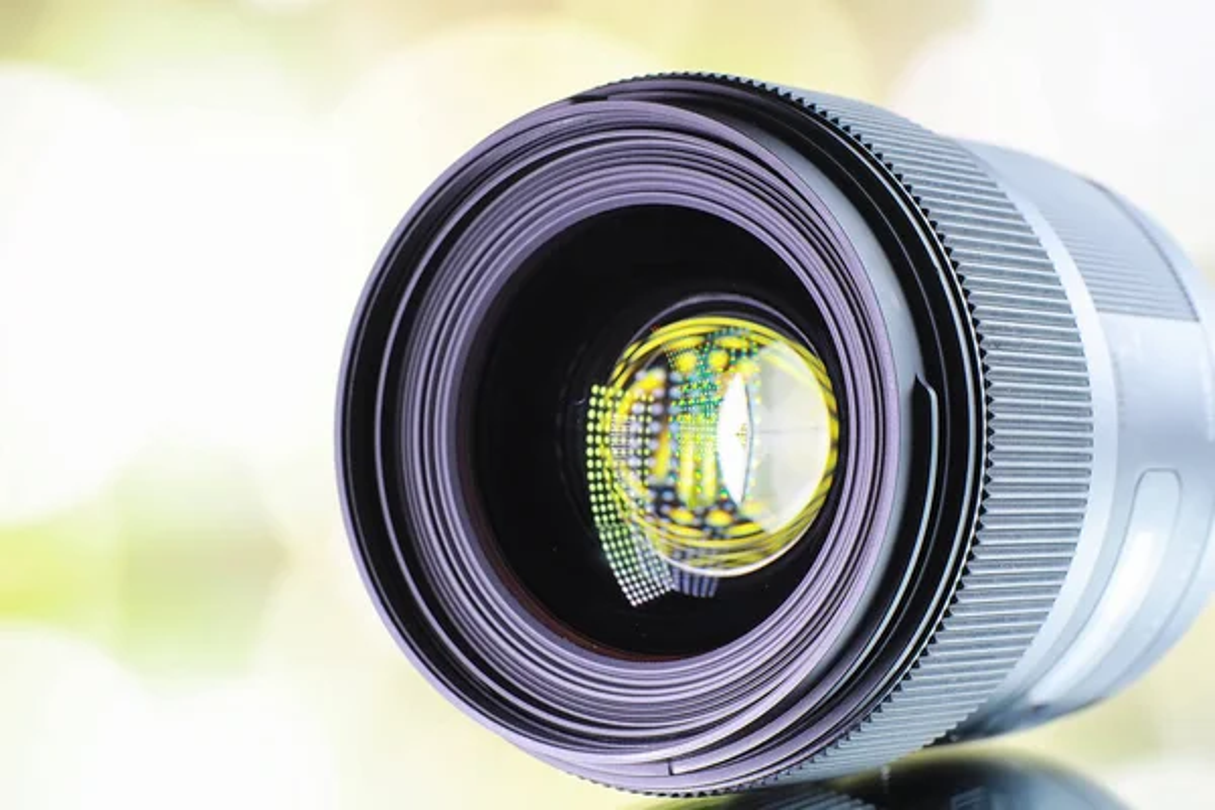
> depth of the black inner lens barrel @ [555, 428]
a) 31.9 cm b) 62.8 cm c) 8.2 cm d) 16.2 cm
a
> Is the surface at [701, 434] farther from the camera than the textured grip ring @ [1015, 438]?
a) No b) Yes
b
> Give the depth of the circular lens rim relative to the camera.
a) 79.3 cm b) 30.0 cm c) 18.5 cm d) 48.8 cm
b
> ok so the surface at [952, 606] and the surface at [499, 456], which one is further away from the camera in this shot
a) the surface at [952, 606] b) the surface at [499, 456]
b
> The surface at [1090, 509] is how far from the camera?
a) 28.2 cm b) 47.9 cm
a
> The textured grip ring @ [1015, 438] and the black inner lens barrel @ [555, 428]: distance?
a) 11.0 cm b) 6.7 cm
b
